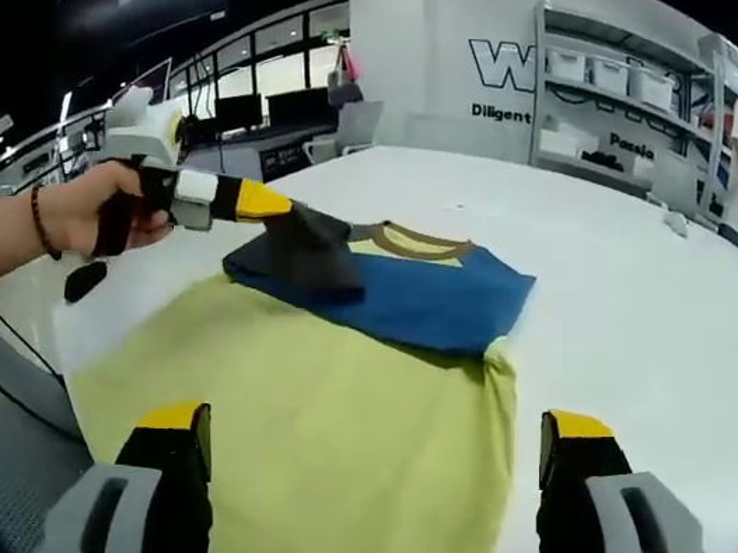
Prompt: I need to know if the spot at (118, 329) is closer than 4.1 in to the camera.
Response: no

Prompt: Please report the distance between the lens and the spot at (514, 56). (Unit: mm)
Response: The camera is 1747 mm from the spot at (514, 56).

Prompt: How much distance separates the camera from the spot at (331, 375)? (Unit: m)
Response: 0.206 m, roughly.

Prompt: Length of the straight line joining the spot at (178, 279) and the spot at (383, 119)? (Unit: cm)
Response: Roughly 247.6 cm.

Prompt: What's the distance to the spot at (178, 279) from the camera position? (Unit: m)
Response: Roughly 0.328 m from the viewpoint.

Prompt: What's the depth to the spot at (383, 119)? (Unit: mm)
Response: About 2347 mm.

